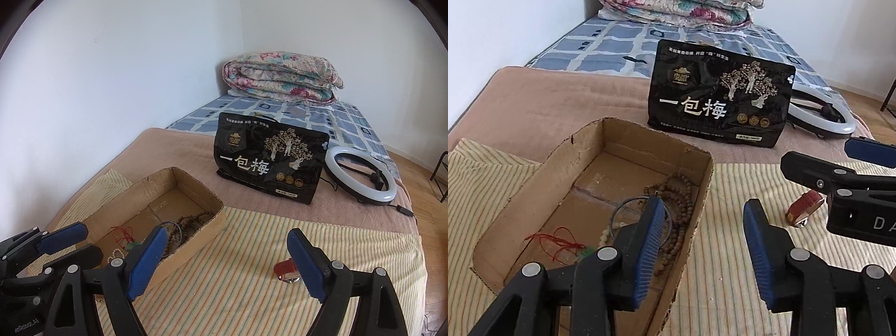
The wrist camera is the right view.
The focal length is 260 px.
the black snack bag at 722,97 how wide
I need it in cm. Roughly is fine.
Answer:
15
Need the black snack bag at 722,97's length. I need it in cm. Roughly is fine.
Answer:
24
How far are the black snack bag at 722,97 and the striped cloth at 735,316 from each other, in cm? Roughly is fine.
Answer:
32
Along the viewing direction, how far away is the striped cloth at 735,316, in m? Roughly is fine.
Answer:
0.22
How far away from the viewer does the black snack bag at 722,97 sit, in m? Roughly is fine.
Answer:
0.43
